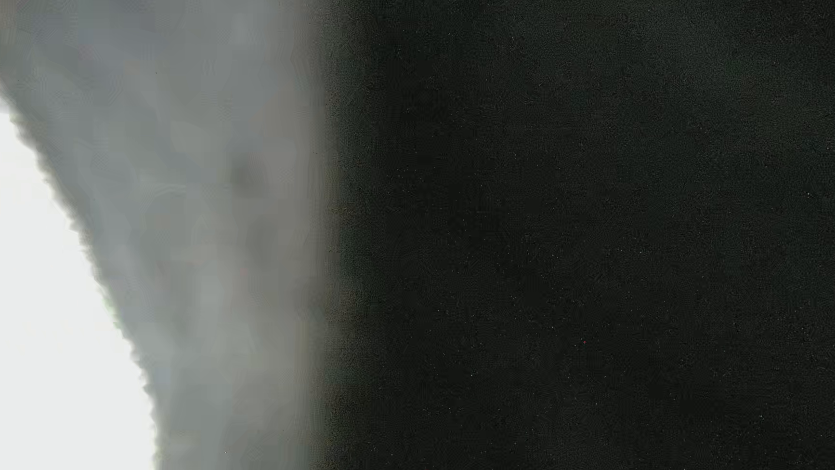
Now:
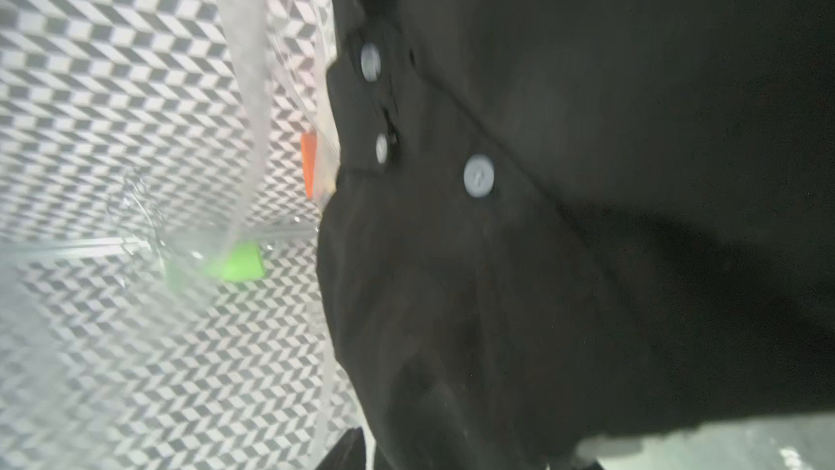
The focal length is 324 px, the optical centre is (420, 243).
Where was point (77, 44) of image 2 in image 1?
out of view
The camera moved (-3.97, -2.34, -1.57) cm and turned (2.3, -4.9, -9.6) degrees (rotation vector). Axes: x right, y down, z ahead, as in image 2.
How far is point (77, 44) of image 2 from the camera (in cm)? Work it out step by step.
Match in image 1: out of view, so can't triangulate
Depth ≈ 40.1 cm
